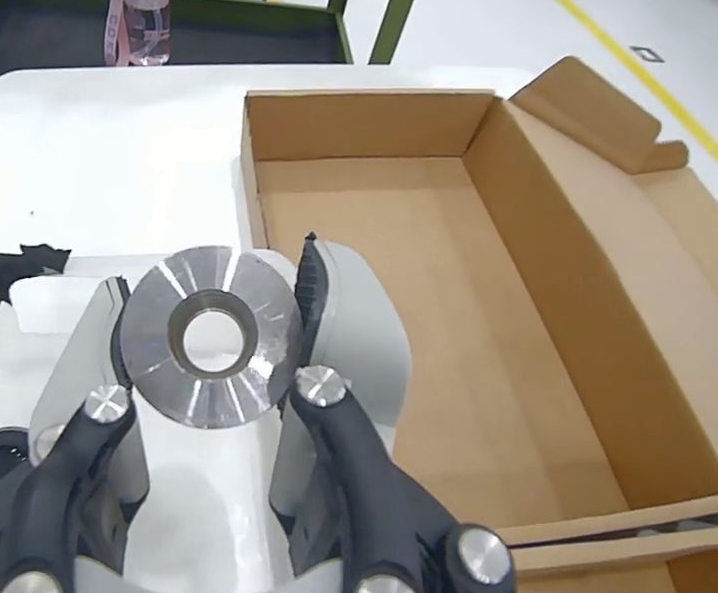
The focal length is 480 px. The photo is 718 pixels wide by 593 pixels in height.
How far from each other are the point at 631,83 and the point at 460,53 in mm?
666

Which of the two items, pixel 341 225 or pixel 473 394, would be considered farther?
pixel 341 225

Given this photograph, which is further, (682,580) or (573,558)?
(682,580)

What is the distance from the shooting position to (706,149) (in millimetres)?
1830

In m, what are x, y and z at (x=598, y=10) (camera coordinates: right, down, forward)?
(1.065, -1.279, 2.338)

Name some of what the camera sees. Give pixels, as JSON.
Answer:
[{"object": "silver ring", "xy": [210, 348]}]

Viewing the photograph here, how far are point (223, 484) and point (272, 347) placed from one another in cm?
19.4

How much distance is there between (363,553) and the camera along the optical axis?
0.067 m

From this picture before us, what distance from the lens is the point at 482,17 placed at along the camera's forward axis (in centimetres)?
203.1

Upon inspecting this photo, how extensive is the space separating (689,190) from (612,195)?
0.152m

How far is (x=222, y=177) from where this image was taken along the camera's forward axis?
1.296 feet

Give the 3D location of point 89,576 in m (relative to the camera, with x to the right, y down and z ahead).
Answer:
(-0.034, 0.037, 0.056)

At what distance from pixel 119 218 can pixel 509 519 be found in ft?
1.098

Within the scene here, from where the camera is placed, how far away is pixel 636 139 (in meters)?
0.509

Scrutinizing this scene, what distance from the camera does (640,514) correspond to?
0.824 ft

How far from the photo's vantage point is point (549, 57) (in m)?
1.941

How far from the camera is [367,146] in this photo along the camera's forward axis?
43.0cm

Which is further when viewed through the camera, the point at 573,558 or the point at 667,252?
the point at 667,252
